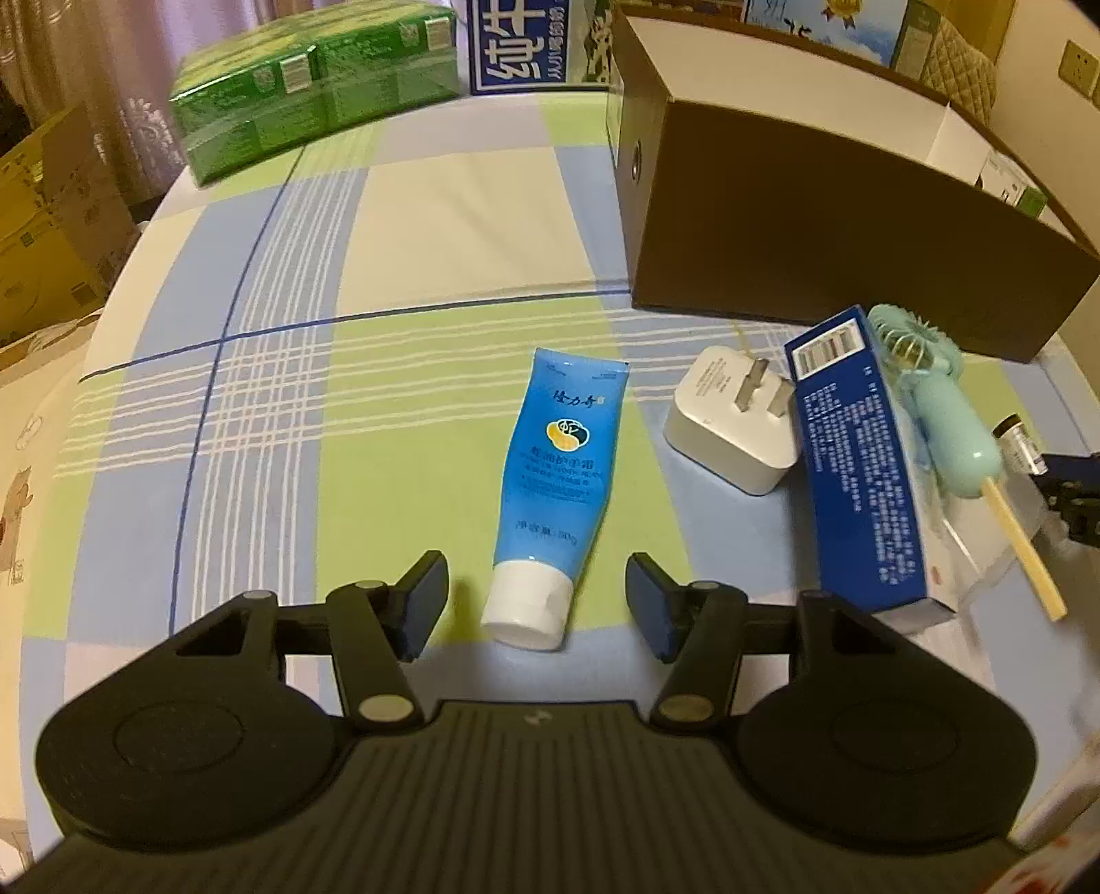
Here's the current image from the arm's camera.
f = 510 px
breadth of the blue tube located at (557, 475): 4.1 cm
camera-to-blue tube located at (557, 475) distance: 20.0 cm
